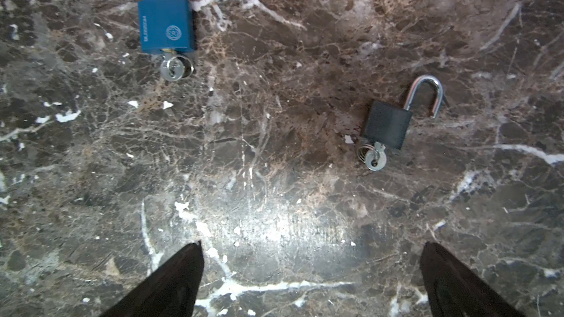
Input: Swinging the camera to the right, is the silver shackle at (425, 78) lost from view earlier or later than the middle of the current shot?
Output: later
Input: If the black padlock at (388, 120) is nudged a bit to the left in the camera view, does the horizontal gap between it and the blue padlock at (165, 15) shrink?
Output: yes
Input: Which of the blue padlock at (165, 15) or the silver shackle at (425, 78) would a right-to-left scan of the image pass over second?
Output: the blue padlock
